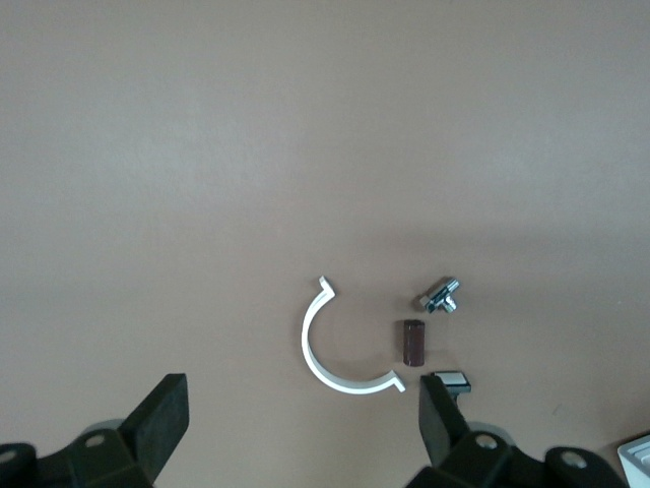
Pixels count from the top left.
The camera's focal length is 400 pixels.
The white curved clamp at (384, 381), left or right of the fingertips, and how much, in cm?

right by 9.0

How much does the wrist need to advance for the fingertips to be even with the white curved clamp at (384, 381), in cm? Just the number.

38.7

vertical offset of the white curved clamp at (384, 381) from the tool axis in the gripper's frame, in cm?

down by 16.3

